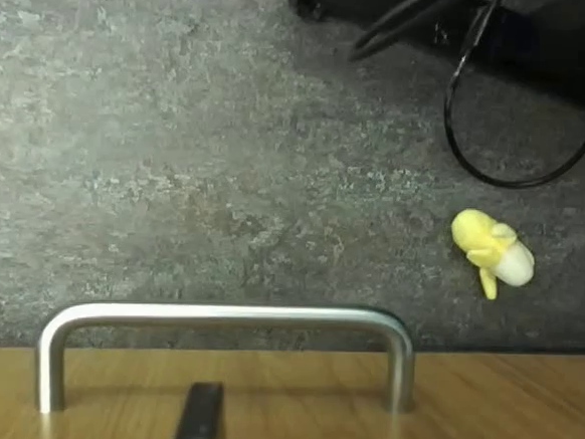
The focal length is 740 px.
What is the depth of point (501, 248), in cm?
92.9
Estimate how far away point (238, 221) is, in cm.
93.0
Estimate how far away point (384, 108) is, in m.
0.923
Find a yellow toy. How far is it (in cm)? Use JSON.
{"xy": [489, 242], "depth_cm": 92.7}
